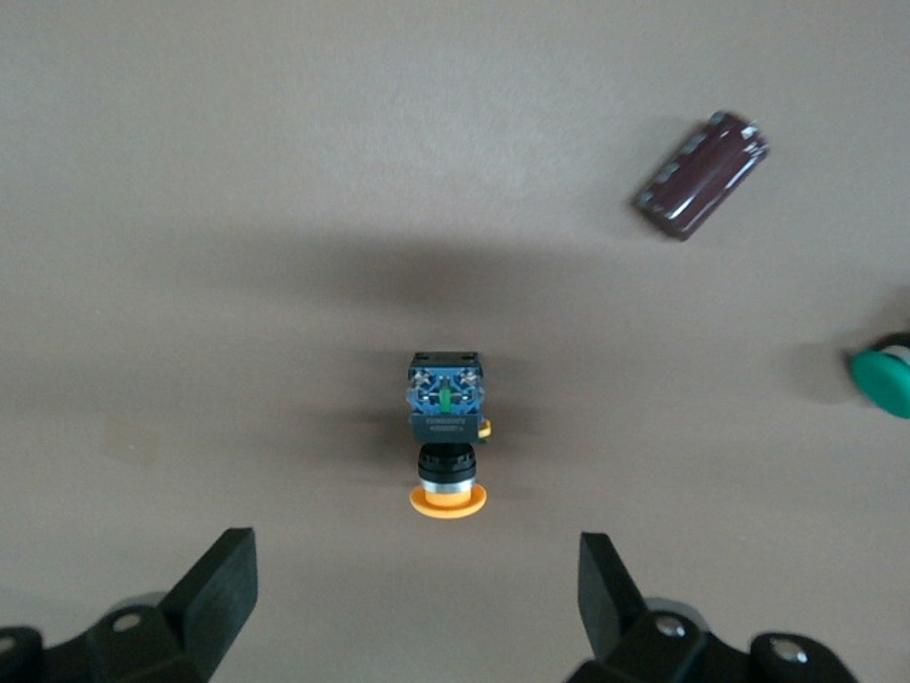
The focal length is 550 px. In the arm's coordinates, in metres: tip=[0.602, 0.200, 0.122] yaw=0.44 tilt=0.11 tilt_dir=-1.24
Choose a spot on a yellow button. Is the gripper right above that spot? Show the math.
Yellow button: at (445, 444)
Spot straight below the gripper: (436, 423)
Error right in the image ≈ 0.004 m
Error up in the image ≈ -0.015 m
Image right, in the arm's axes = (cos(yaw), sin(yaw)) = (cos(0.44), sin(0.44)) = (0.905, 0.426)
Image up, in the arm's axes = (-sin(yaw), cos(yaw)) = (-0.426, 0.905)
Move = error right * image right + error up * image up = 0.004 * (0.905, 0.426) + (-0.015) * (-0.426, 0.905) = (0.010, -0.012) m
Target = tip + move = (0.602, 0.200) + (0.010, -0.012) = (0.612, 0.188) m
Distance to move = sqrt(0.010^2 + (-0.012)^2) = 0.016 m
Lined up (within 0.02 m)? 0.016 < 0.02, so yes
